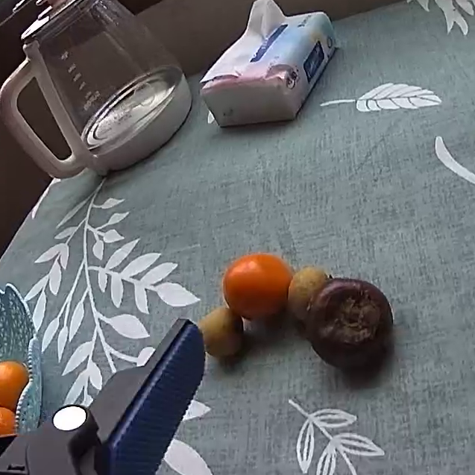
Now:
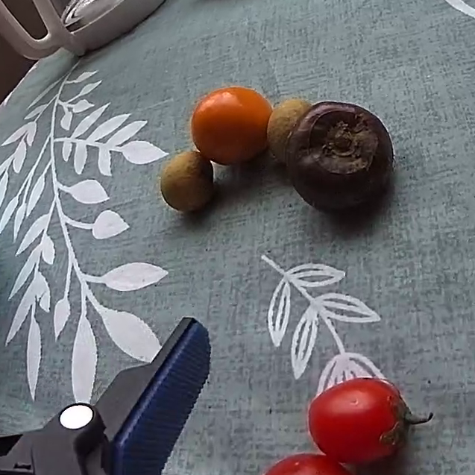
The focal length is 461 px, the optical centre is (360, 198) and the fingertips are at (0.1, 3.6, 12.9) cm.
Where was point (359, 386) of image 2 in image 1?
out of view
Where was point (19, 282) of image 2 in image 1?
[69, 401]
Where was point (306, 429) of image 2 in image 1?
out of view
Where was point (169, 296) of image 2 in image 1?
[213, 428]
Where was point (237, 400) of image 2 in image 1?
out of view
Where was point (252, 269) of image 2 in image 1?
[281, 410]
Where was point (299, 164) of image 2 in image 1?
[317, 332]
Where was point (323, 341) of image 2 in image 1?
[340, 469]
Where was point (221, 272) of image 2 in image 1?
[256, 412]
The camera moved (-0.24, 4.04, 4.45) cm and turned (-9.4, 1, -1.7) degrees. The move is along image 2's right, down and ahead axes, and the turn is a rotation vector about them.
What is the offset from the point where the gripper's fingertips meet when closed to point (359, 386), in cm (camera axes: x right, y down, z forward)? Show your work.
Same point in image 1: out of view, so can't triangulate
Estimated depth ≈ 11.9 cm
Right of the camera ≈ 0.0 cm
Down from the camera ≈ 5.1 cm
Offset = (right, down, depth) - fingertips = (0.0, 5.1, 11.9) - (0.1, 3.6, 12.9) = (-0.1, 1.5, -1.0) cm
Between the fingers? maybe
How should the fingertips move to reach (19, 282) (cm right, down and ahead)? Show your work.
Same point in image 1: (69, 401)
Lens distortion: too large to triangulate
Estimated depth ≈ 21.8 cm
Right of the camera ≈ -20.5 cm
Down from the camera ≈ 5.1 cm
Offset = (right, down, depth) - fingertips = (-20.5, 5.1, 21.8) - (0.1, 3.6, 12.9) = (-20.6, 1.5, 8.9) cm
Between the fingers? no
